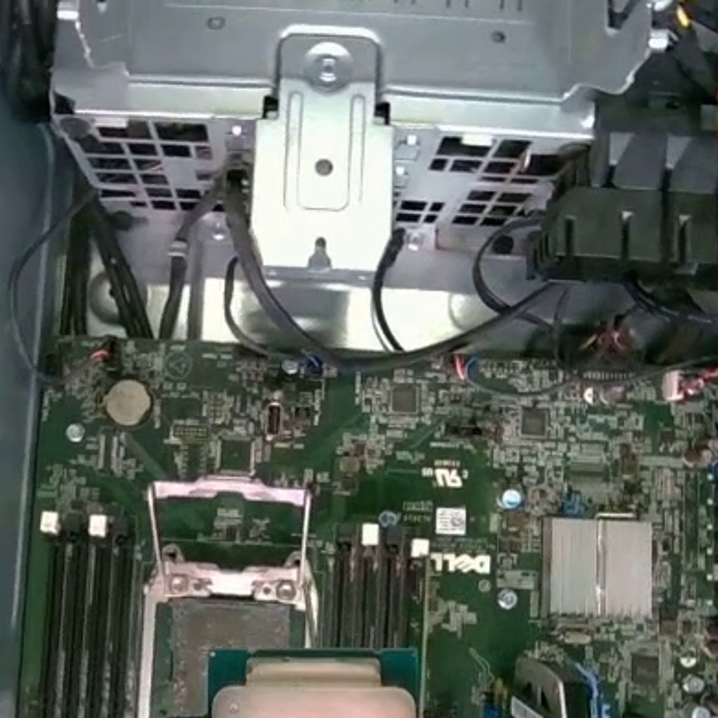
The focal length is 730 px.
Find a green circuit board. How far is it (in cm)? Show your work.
Position in the image: (453, 470)
Edges: (28, 571), (709, 595)
Size in the image = √((709 − 28)² + (595 − 571)²) = 681 px
Actual size ≈ 30.0 cm
Depth = focal length × actual size ÷ size in the image = 730 × 30.0 ÷ 681 = 32.2 cm
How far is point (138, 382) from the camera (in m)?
0.32
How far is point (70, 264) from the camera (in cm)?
34.7
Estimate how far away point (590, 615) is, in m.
0.32
